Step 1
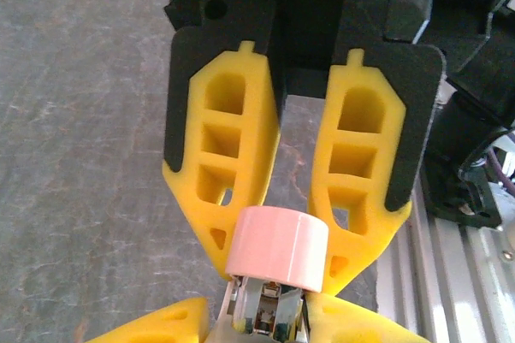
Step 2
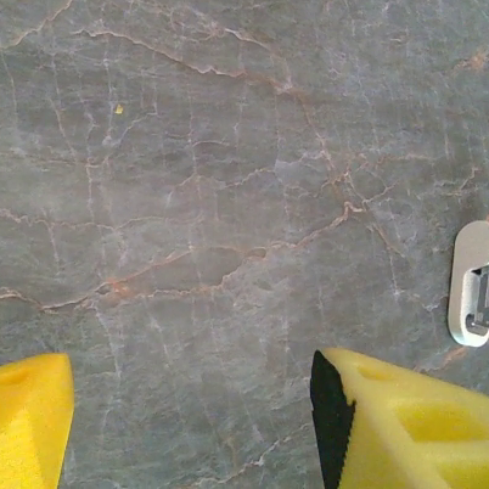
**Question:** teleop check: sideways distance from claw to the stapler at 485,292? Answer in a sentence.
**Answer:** It comes to 156 millimeters right.

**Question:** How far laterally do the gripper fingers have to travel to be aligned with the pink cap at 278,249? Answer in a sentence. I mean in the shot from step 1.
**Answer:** I'd say 4 millimeters right.

